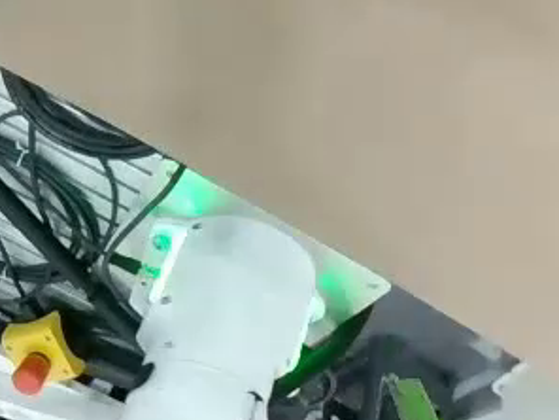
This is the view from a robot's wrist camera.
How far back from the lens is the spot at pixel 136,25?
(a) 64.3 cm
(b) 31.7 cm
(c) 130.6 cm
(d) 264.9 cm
(b)
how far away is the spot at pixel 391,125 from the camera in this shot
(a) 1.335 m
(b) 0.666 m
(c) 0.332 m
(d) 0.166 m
(c)
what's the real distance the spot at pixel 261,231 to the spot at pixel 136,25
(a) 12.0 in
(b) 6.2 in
(a)
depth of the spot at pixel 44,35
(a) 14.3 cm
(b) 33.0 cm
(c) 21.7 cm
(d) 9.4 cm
(b)
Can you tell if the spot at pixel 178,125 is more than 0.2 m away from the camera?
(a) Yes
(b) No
(a)
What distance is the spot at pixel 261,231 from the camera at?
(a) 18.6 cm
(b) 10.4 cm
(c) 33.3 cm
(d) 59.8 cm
(d)
